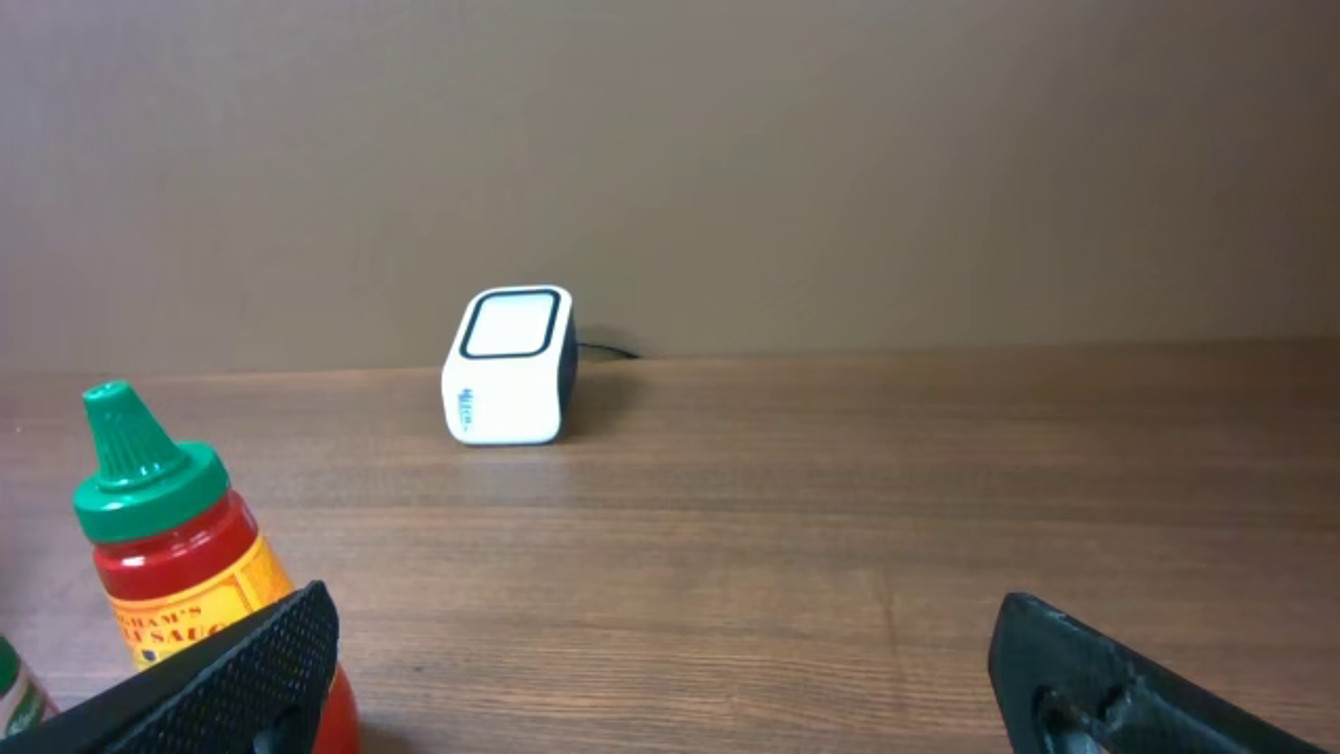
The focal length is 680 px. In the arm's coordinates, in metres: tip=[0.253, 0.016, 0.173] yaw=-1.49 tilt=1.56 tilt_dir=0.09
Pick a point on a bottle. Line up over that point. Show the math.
Bottle: pixel (189, 566)
Going straight down, the gripper lands: below the picture
Gap right in the picture ≈ -0.154 m
Gap up in the picture ≈ 0.092 m
Picture right, in the arm's axes = (cos(yaw), sin(yaw)) = (cos(-1.49), sin(-1.49)) = (0.081, -0.997)
Picture up, in the arm's axes = (-sin(yaw), cos(yaw)) = (0.997, 0.081)
Move = gap right · picture right + gap up · picture up = -0.154 · (0.081, -0.997) + 0.092 · (0.997, 0.081) = (0.079, 0.161) m
New position = tip + move = (0.253, 0.016) + (0.079, 0.161) = (0.332, 0.177) m
Distance to move = √(0.079² + 0.161²) = 0.179 m
Already lined up (within 0.02 m)? 0.179 ≥ 0.02, so no
